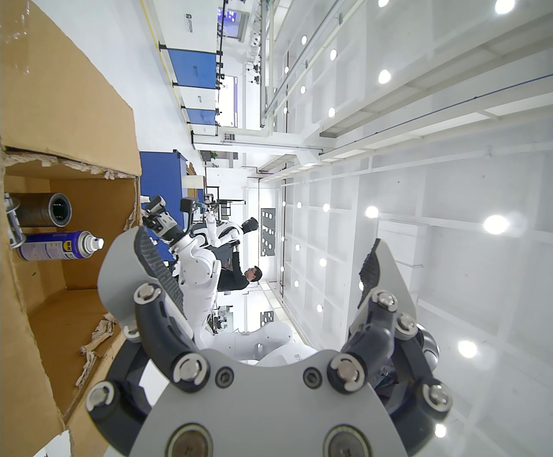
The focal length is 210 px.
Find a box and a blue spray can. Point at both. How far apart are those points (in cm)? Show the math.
Box: at (68, 129), depth ≈ 18.7 cm
Blue spray can: at (60, 245), depth ≈ 30.3 cm
Difference across the image ≈ 17.5 cm
Depth difference = 30.3 - 18.7 = 11.6 cm
Total distance = √(difference across the image² + depth difference²) = √(17.5² + 11.6²) = 21.0 cm
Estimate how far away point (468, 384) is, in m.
4.395
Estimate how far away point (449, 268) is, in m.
5.156
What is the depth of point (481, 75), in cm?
387.5
